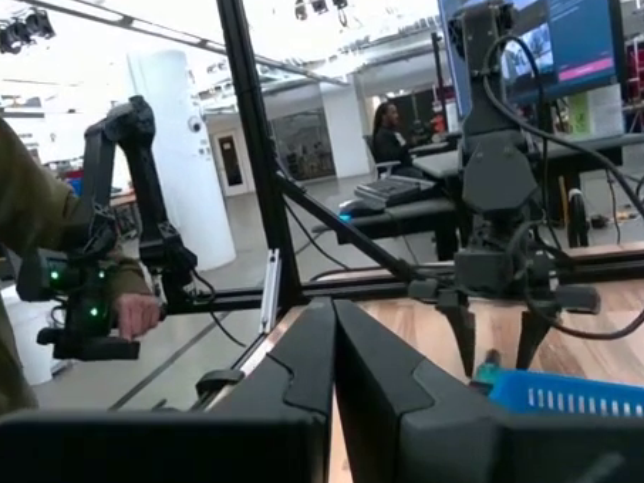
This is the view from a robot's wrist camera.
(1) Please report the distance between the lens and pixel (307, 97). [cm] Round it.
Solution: 492
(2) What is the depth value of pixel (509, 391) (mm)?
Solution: 387
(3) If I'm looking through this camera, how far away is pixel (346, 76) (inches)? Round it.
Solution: 195
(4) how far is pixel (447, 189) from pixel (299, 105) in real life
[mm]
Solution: 4077
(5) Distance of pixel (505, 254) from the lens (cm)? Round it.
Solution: 44
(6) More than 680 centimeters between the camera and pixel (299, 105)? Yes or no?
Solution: No.
